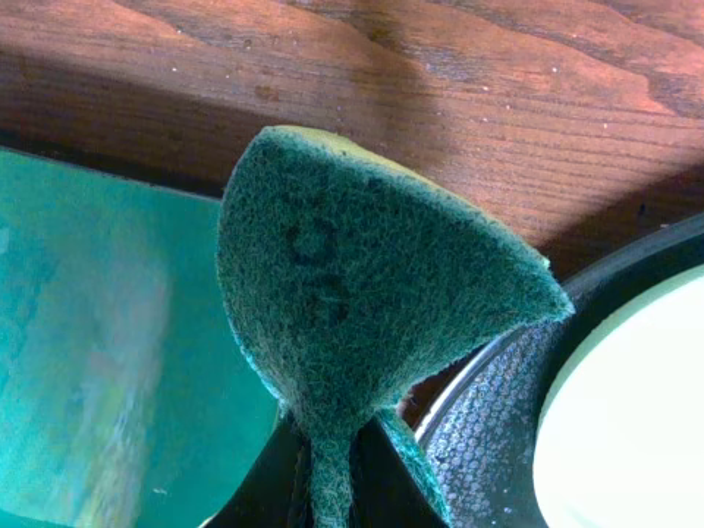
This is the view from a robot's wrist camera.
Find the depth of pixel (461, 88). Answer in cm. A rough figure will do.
18
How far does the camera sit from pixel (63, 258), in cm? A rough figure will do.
20
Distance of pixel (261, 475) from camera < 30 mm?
No.
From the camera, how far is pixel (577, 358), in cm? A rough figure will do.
20
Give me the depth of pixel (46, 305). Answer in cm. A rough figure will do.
21
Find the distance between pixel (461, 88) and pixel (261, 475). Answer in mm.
156
